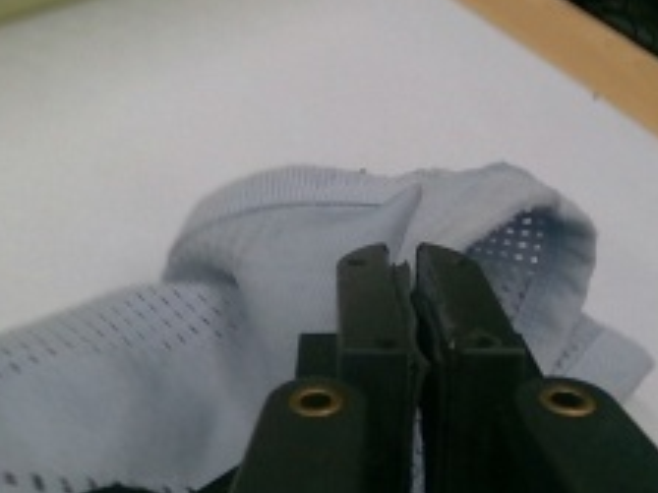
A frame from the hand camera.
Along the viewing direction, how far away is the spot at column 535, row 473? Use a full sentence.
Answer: The spot at column 535, row 473 sits 6.2 cm from the camera.
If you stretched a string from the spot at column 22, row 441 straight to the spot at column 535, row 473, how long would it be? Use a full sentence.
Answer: distance from the spot at column 22, row 441 to the spot at column 535, row 473 is roughly 8.0 cm
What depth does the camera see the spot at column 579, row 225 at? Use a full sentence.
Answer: In camera coordinates, the spot at column 579, row 225 has a depth of 13.3 cm.
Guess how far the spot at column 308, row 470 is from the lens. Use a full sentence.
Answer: The spot at column 308, row 470 is at a depth of 6.0 cm.
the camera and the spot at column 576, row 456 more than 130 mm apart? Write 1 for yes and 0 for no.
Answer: 0
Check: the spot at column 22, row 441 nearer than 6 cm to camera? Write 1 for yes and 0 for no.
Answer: 0
